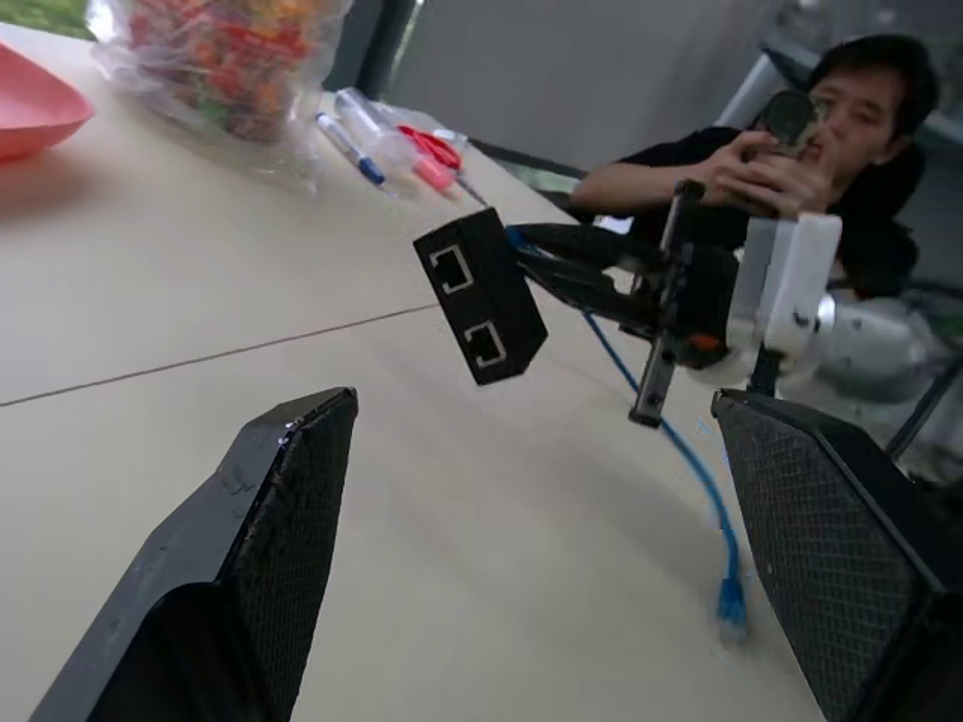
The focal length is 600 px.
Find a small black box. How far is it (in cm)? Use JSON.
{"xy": [470, 263], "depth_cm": 23.8}
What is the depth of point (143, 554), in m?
0.061
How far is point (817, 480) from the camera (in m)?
0.072
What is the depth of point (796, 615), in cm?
7.4
